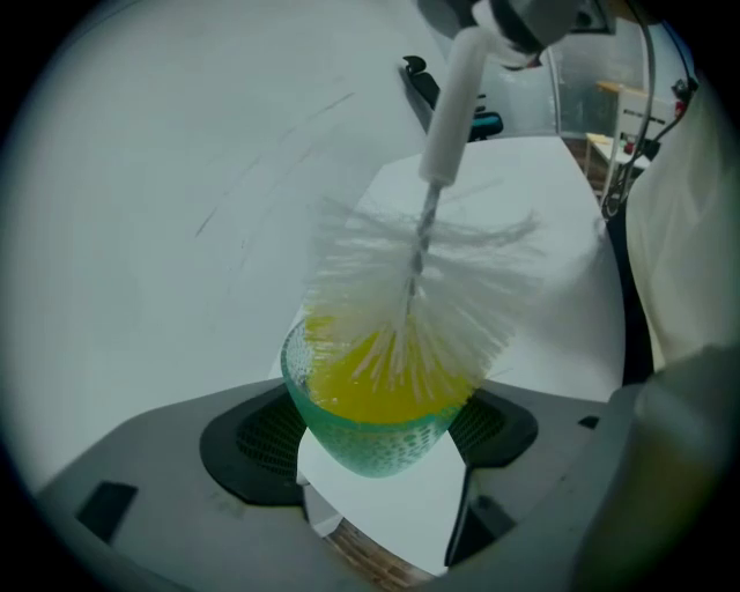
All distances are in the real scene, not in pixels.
The vector from the spot at pixel 522,197 to the spot at pixel 476,152 has a length of 9.3 in.
Out of the spot at pixel 522,197 and the spot at pixel 274,365, the one further from the camera is the spot at pixel 274,365.
The distance between the lens and the spot at pixel 474,186 is 12.2 in.
By my estimate, the spot at pixel 476,152 is 14.0 in from the camera.
Taking depth into account, the spot at pixel 274,365 and the spot at pixel 474,186 are 24.3 in apart.
